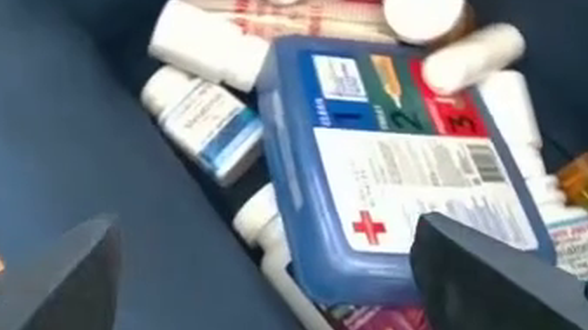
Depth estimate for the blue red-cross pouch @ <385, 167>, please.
Approx. 0.293 m.
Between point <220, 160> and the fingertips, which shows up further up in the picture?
Point <220, 160>.
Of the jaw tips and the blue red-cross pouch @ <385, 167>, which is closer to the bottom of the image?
The jaw tips.
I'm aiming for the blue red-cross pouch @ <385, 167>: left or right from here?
Right.
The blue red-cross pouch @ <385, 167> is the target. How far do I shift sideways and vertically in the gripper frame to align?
Right 0.070 m, down 0.056 m.
